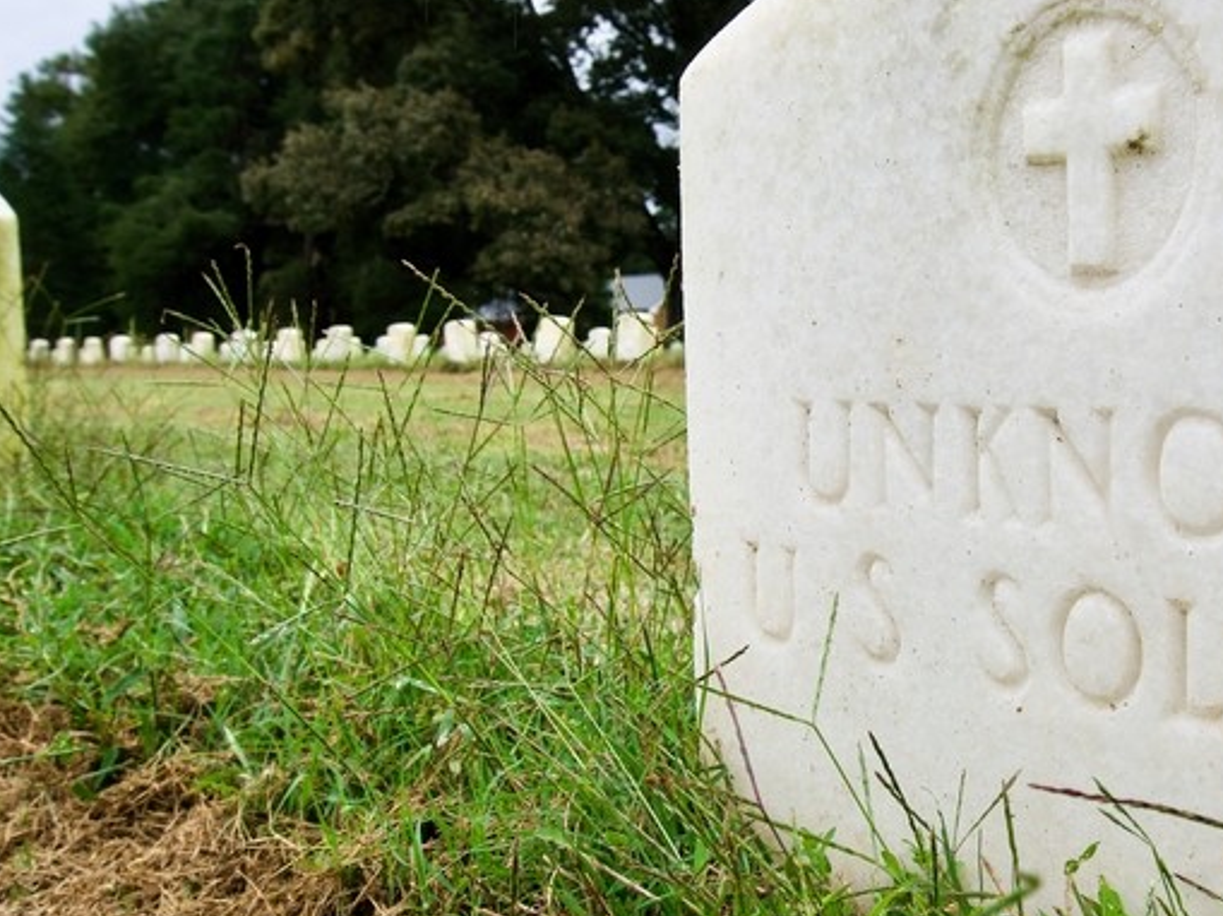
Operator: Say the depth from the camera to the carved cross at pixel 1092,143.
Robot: 21.0 in
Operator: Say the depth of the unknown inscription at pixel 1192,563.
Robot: 20.4 in
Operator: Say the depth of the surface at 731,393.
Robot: 26.0 in
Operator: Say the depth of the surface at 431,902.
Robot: 24.0 in
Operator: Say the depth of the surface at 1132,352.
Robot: 20.8 in
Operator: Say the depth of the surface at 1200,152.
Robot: 20.2 in
